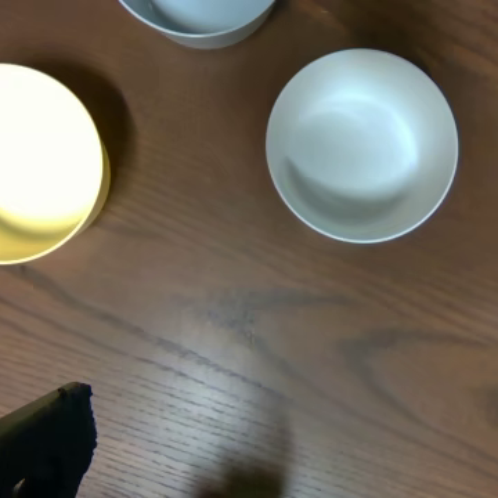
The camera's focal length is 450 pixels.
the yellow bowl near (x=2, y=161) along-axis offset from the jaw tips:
22.9 cm
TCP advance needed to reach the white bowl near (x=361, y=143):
25.1 cm
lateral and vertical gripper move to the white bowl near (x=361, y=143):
right: 4.3 cm, up: 0.0 cm
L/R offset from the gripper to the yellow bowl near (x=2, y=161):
left: 20.4 cm
